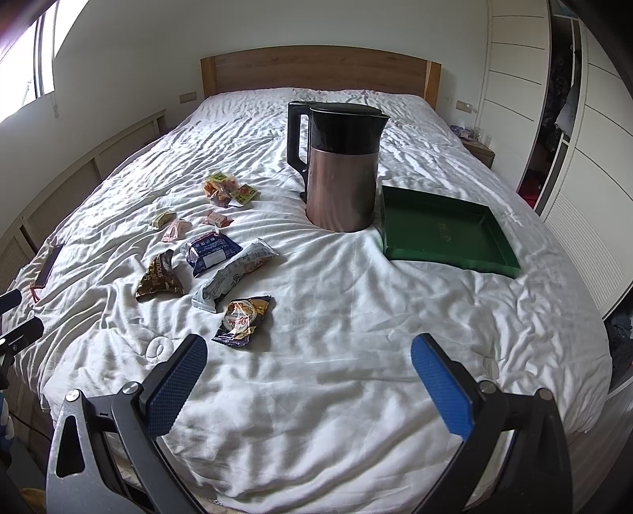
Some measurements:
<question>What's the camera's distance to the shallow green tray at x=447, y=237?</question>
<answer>Around 45.3 centimetres.</answer>
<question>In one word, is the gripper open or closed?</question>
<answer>Open</answer>
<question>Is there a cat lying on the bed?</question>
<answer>No, there is not.</answer>
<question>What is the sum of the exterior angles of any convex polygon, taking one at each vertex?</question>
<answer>The exterior angles of any convex polygon sum to 360 degrees.</answer>
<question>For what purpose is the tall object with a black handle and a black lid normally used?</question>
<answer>Boiling water</answer>
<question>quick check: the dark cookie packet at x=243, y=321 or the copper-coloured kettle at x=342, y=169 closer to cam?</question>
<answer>The dark cookie packet.</answer>
